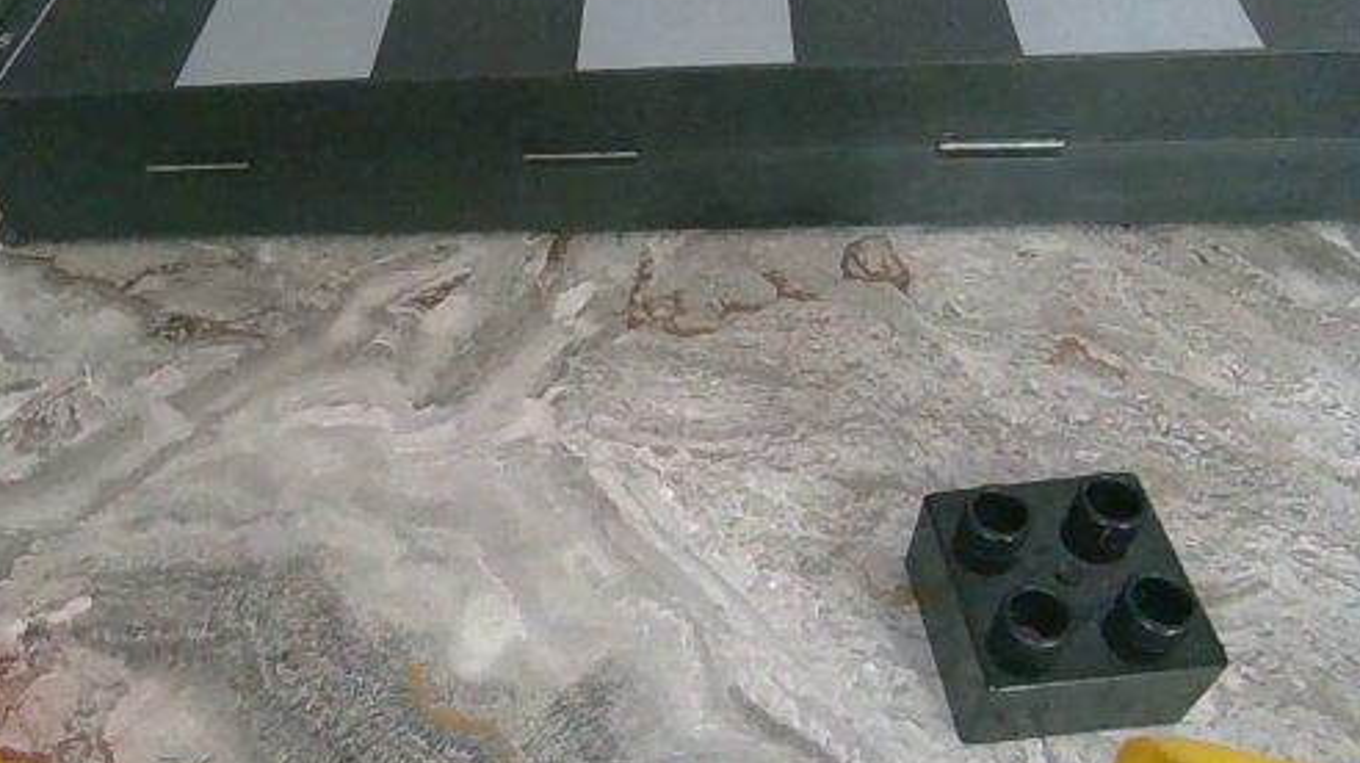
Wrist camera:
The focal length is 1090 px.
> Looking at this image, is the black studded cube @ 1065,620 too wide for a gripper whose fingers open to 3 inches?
nope
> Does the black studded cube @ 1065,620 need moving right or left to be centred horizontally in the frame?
left
